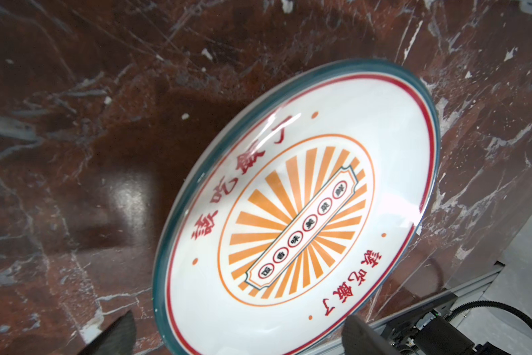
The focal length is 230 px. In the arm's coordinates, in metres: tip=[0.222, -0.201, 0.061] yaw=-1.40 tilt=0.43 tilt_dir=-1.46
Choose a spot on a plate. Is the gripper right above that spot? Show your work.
Plate: pixel (298, 211)
Spot straight below the gripper: (208, 268)
Error right in the image ≈ 0.062 m
Error up in the image ≈ 0.016 m
Image right, in the arm's axes = (cos(yaw), sin(yaw)) = (cos(-1.40), sin(-1.40)) = (0.170, -0.985)
Image up, in the arm's axes = (-sin(yaw), cos(yaw)) = (0.985, 0.170)
Move = error right × image right + error up × image up = 0.062 × (0.170, -0.985) + 0.016 × (0.985, 0.170) = (0.026, -0.058) m
Goal = tip + move = (0.222, -0.201) + (0.026, -0.058) = (0.248, -0.259) m
Distance to move = √(0.026² + (-0.058)²) = 0.064 m
Lined up (within 0.02 m)? 0.064 ≥ 0.02, so no
